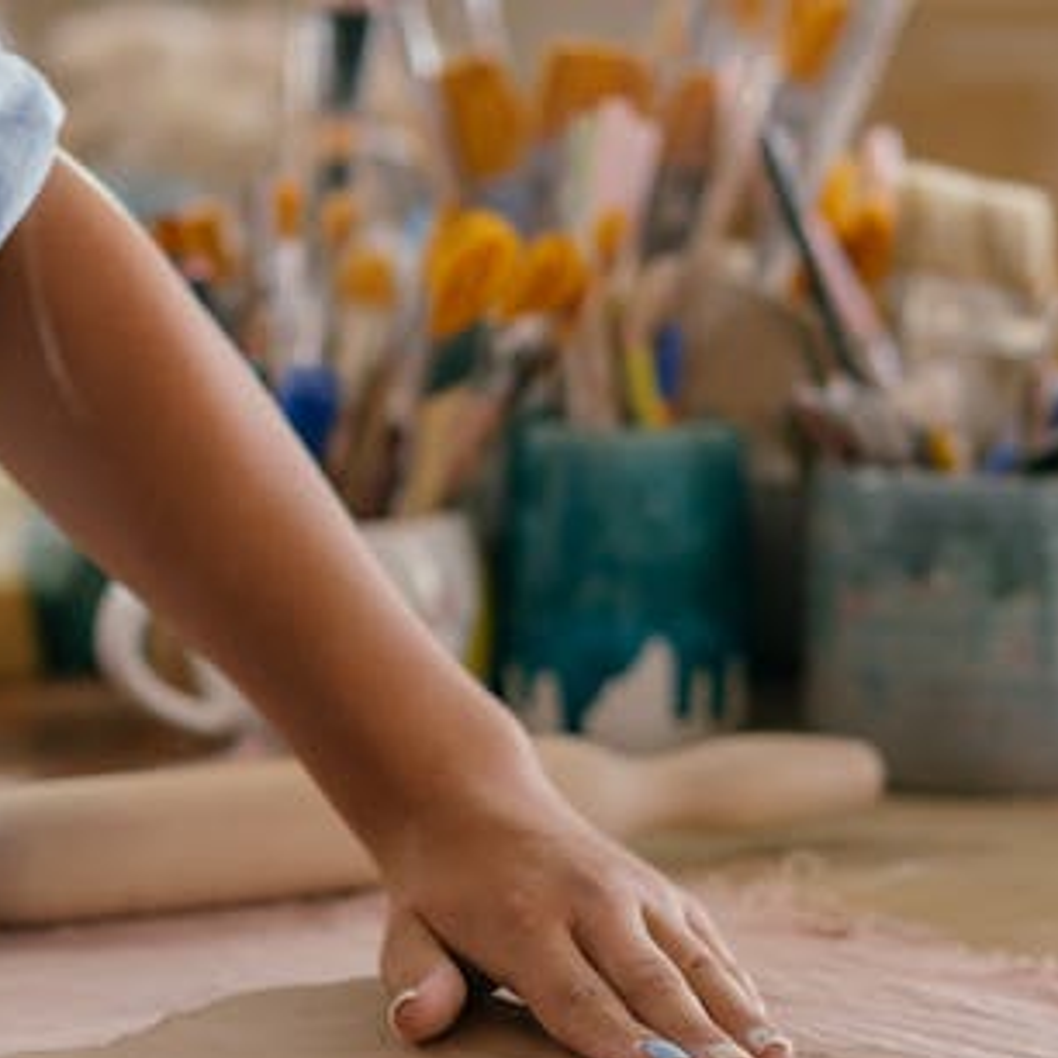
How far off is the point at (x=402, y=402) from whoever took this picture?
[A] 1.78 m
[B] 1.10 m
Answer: [A]
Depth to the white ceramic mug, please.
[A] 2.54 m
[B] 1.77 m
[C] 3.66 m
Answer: [B]
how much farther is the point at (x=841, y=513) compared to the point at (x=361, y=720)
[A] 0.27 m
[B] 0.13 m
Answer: [A]
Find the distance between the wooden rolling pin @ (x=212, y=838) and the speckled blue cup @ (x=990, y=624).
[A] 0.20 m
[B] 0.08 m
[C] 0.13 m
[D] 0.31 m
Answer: [D]
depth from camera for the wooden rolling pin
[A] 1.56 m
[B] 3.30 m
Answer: [A]
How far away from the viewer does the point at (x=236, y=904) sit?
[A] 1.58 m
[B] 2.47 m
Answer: [A]
